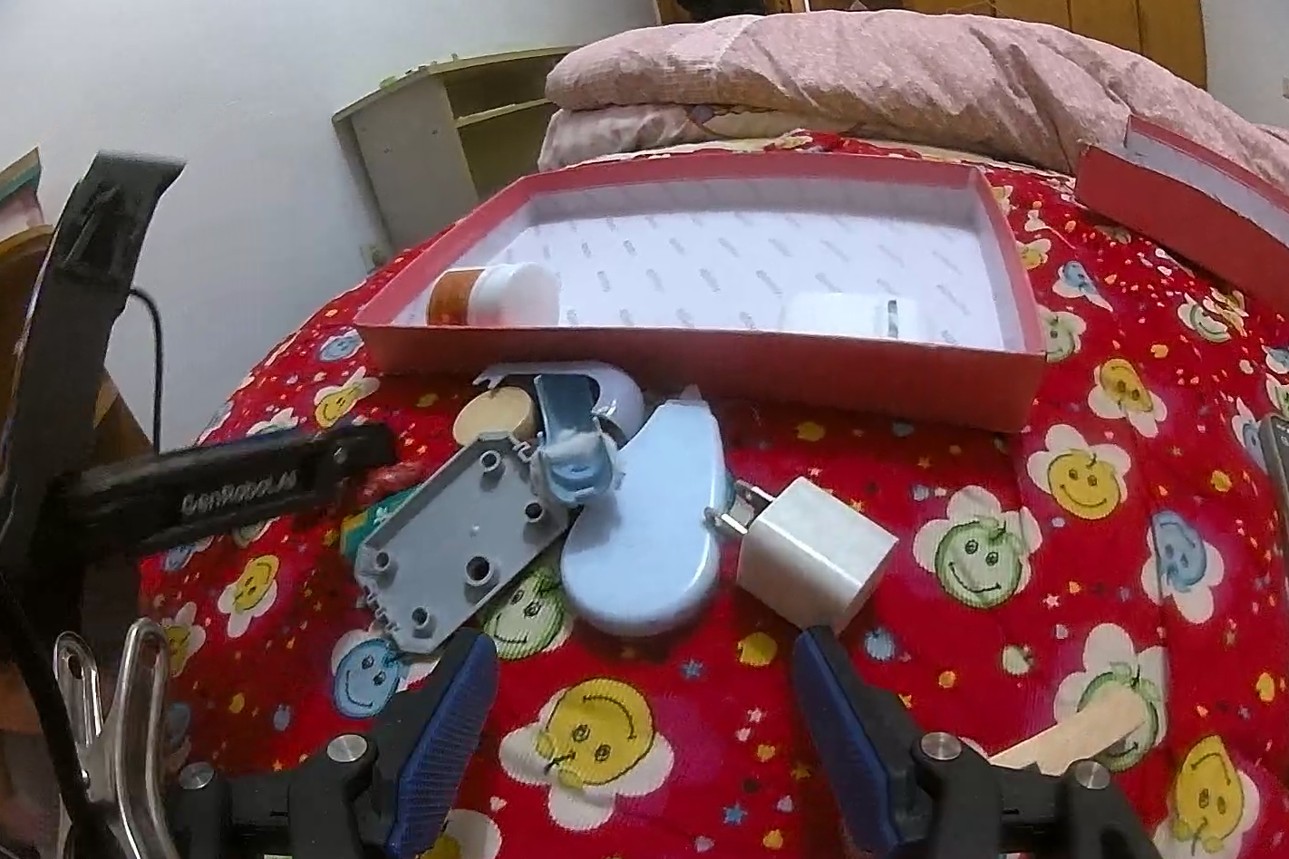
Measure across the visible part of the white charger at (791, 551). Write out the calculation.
Actual span ~ 2.9 cm
Edges: (759, 598), (831, 494)
Span in the image = sqrt((831 - 759)**2 + (598 - 494)**2) = 126 px
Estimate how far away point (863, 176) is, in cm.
24.9
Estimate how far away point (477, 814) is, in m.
0.113
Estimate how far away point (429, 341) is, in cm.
21.3
